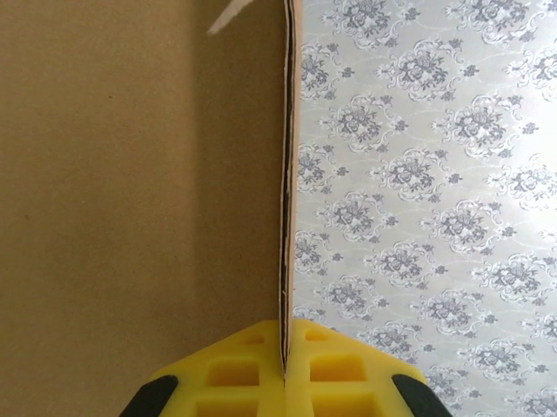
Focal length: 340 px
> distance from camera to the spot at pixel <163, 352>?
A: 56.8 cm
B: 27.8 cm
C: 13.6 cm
C
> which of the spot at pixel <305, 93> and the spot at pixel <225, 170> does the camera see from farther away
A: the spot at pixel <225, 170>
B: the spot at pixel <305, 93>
B
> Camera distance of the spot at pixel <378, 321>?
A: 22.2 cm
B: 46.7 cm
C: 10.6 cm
B
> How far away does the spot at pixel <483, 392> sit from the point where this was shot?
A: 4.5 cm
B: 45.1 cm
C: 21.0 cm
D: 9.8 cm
B
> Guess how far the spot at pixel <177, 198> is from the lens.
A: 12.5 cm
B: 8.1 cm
A
